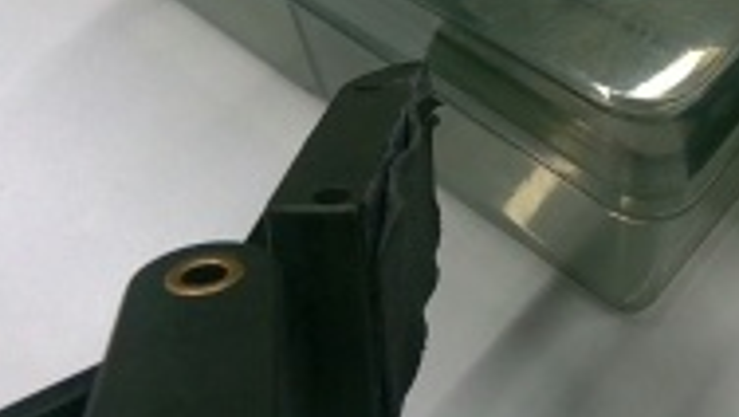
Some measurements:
**Question:** Please tell me the depth of the point at (461, 1) as seen from the camera.
**Answer:** about 9.2 cm

**Question:** Please tell me the depth of the point at (245, 403) as seen from the camera.
**Answer:** about 6.0 cm

**Question:** Please tell me the depth of the point at (186, 332) as seen from the camera.
**Answer:** about 6.7 cm

**Question:** Please tell me the depth of the point at (123, 60) as seen from the camera.
**Answer:** about 16.8 cm

**Question:** Please tell me the depth of the point at (623, 241) as seen from the camera.
**Answer:** about 9.6 cm

**Question:** Please tell me the depth of the point at (249, 285) as seen from the camera.
**Answer:** about 7.2 cm

**Question:** How far is the point at (363, 108) from where the picture was taken?
**Answer:** about 8.9 cm

**Question:** how far away is the point at (461, 1) from the point at (249, 285)
**Answer:** about 4.0 cm

